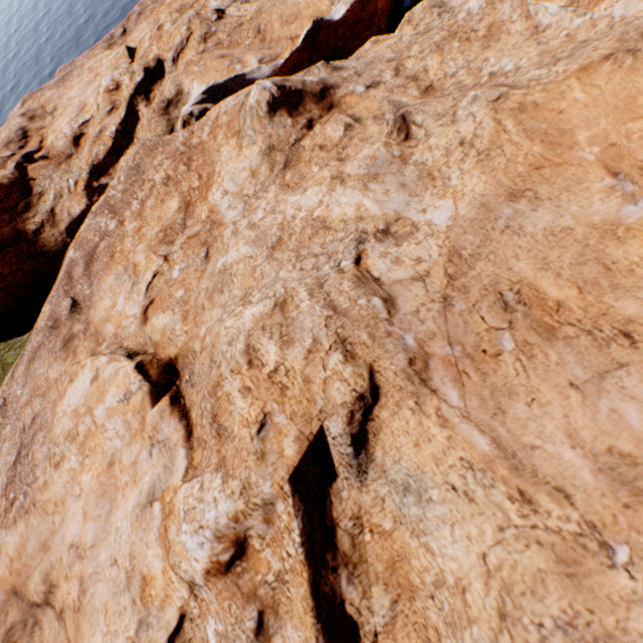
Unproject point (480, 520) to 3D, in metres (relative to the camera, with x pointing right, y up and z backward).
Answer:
(4.45, -5.57, -8.98)

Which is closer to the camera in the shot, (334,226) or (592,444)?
(592,444)

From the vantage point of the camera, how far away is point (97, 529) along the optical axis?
1409 centimetres

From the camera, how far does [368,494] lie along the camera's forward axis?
1152 cm

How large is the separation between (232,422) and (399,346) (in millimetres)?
7162

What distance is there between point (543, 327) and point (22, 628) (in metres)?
24.2

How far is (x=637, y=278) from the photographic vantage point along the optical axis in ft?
35.3

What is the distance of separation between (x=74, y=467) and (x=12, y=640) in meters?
6.55

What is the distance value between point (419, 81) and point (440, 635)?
26117mm

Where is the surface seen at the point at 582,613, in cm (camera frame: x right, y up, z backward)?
(599, -670, -738)

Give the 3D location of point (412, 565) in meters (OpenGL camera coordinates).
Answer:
(2.96, -7.94, -10.48)

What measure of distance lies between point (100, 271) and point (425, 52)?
25473mm

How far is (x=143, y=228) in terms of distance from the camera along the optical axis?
22.3 metres

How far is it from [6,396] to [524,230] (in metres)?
29.5

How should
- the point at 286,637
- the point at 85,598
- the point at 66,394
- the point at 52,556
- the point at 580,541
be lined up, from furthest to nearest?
the point at 66,394, the point at 52,556, the point at 85,598, the point at 286,637, the point at 580,541

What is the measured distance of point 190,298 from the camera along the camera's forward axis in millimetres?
19109

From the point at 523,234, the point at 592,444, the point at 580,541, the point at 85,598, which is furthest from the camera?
the point at 85,598

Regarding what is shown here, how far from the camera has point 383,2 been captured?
30.2m

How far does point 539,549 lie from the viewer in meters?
8.03

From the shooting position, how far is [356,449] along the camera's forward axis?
37.3ft

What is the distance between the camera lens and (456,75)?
18.6 meters

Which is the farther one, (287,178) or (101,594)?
(287,178)

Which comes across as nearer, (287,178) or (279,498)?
(279,498)
